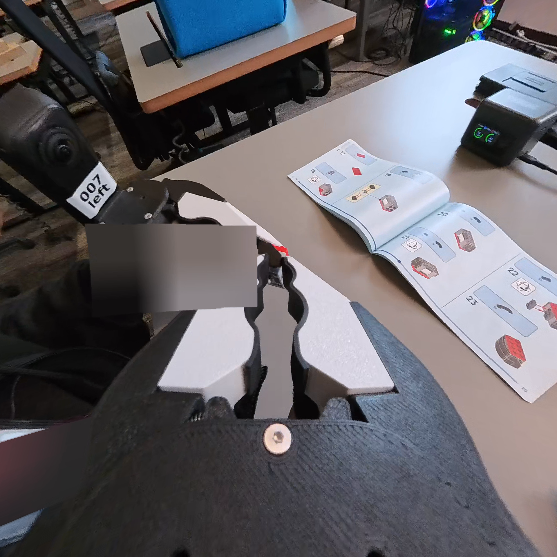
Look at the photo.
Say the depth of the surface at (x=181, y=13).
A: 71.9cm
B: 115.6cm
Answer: A
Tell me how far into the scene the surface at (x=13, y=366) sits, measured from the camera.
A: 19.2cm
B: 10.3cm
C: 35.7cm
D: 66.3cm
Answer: A
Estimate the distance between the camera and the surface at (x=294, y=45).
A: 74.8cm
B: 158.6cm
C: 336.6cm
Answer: A
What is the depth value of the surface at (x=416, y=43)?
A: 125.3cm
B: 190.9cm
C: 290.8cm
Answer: B
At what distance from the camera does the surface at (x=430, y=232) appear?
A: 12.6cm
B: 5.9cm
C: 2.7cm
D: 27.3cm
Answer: D
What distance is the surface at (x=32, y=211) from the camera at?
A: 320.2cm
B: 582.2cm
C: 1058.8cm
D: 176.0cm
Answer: D
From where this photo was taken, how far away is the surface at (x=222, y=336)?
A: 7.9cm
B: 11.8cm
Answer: A
